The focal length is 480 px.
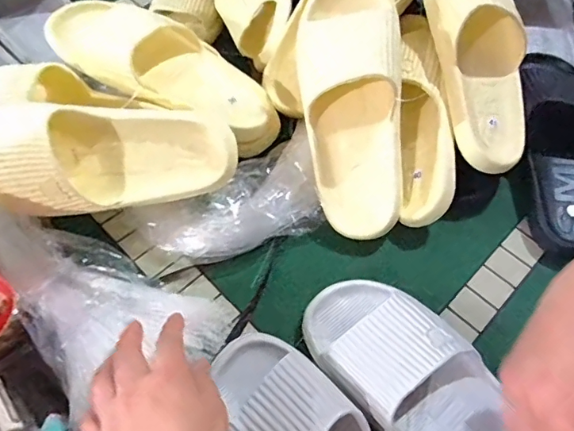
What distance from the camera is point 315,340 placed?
1.446 feet

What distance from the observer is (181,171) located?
0.49 m

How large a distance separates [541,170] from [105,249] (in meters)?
0.46

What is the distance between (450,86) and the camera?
484 millimetres

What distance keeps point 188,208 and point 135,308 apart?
4.18 inches

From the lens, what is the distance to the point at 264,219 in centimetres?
50.4

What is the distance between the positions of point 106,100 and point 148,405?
341 mm

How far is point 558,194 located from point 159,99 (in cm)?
44.0

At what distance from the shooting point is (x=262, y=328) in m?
0.47

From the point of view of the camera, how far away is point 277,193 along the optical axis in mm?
508

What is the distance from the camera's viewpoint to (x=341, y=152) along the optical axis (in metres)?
0.50

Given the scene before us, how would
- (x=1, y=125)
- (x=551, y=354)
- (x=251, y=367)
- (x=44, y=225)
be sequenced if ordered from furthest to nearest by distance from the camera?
(x=44, y=225) → (x=1, y=125) → (x=251, y=367) → (x=551, y=354)

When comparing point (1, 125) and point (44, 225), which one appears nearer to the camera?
point (1, 125)

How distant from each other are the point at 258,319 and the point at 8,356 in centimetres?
21.4

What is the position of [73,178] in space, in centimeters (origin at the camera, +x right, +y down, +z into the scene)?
(-19.4, -3.6, 49.2)

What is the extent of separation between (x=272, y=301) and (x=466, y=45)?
1.182ft

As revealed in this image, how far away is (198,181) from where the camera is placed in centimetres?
49.5

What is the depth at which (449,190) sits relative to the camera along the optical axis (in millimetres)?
463

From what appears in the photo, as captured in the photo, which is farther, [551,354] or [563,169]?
[563,169]

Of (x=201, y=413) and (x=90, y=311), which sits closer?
(x=201, y=413)

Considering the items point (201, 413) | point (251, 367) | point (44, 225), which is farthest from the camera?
point (44, 225)

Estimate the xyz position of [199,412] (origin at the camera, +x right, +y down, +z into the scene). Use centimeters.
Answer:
(-5.4, 12.9, 33.7)

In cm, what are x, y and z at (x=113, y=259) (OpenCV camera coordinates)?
(-16.2, 4.1, 50.6)
